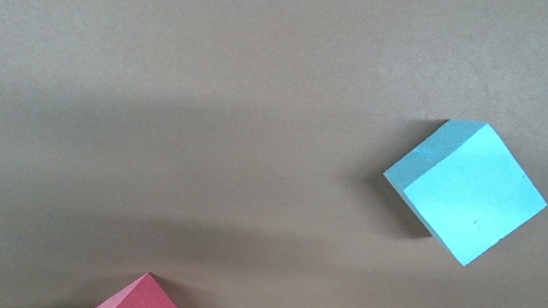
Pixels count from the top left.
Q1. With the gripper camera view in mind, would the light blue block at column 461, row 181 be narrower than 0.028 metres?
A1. no

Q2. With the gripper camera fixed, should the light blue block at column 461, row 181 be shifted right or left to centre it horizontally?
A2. left

